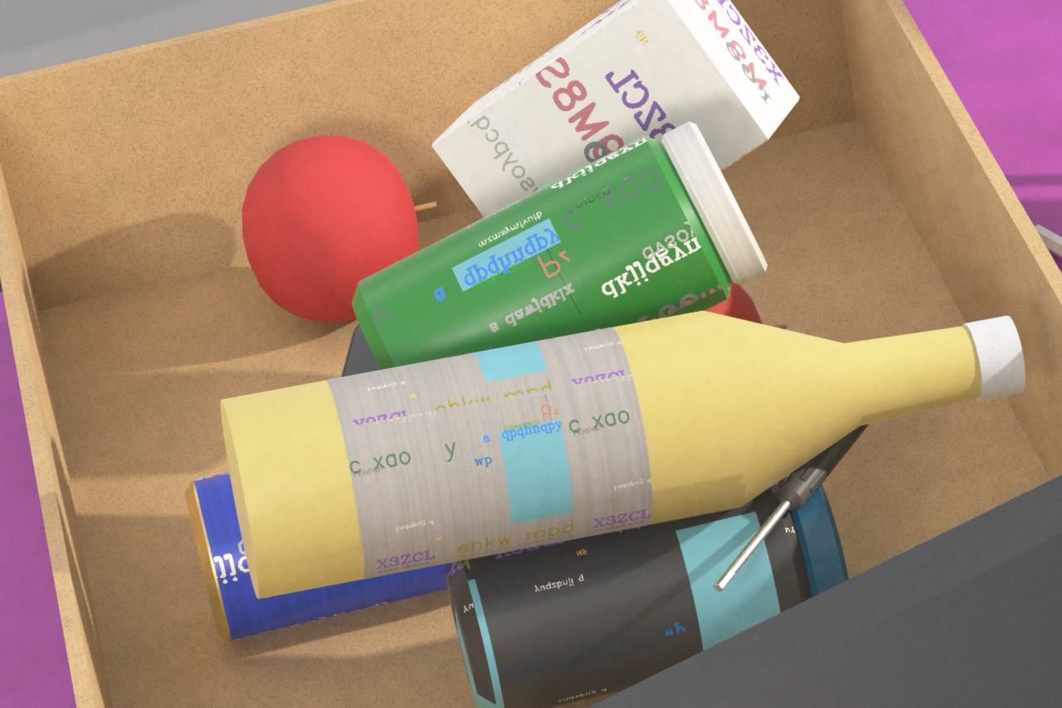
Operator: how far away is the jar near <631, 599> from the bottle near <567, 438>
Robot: 8 centimetres
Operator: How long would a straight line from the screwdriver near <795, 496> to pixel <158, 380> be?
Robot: 39 centimetres
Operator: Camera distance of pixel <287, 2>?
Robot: 393 centimetres
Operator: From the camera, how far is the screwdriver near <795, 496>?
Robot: 177 centimetres
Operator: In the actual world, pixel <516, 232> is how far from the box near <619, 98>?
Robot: 11 centimetres
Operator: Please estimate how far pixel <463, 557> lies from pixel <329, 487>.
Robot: 6 centimetres
